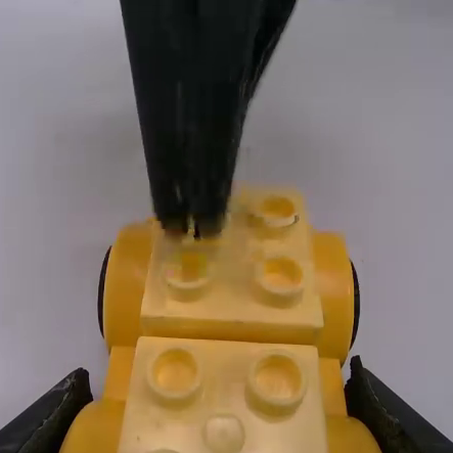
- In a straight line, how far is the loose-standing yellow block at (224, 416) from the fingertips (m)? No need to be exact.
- 0.03 metres
